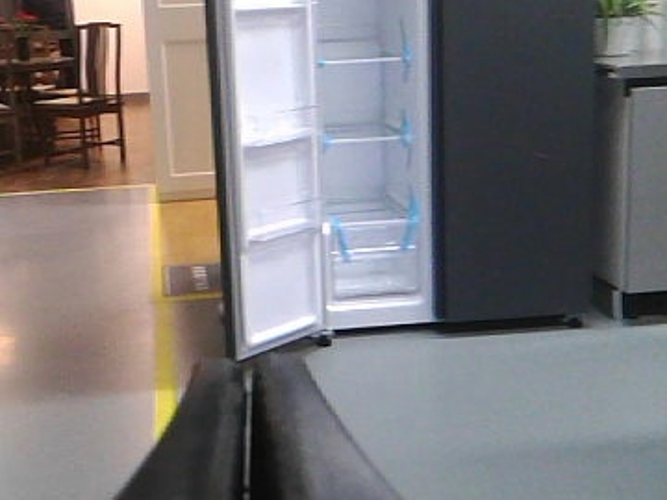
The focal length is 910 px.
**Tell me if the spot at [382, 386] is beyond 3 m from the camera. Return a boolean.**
False

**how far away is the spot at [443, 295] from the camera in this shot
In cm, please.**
292 cm

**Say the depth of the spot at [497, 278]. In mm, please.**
2931 mm

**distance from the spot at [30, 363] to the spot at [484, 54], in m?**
1.66 m

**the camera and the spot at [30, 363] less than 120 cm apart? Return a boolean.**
False

